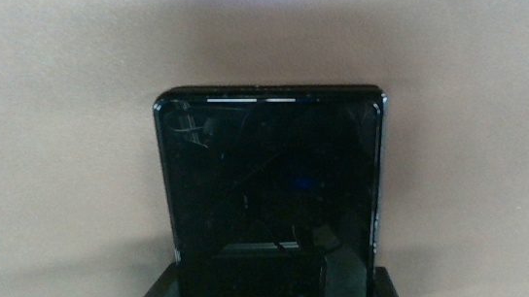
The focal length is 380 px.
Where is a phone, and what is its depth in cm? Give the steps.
Position in the image: (271, 166)
Edge pixels: (172, 230), (375, 230)
Apparent size = 375 - 172 = 203 px
Real size ≈ 7.1 cm
Depth = focal length × real size / apparent size = 380 × 7.1 / 203 = 13.3 cm
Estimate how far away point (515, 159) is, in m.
0.13
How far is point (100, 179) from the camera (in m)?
0.13
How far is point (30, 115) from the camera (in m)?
0.12
